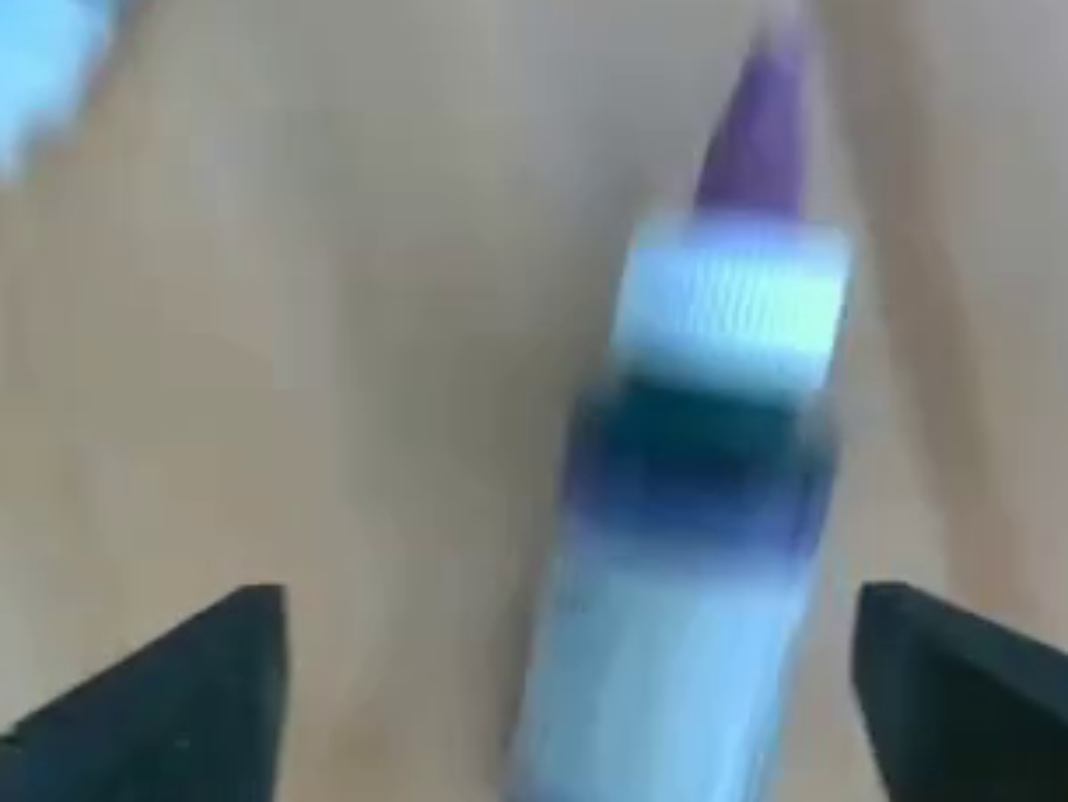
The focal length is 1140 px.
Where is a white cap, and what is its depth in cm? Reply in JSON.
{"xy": [733, 309], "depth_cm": 13.2}
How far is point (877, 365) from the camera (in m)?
0.161
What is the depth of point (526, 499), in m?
0.166
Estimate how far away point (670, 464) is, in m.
0.132
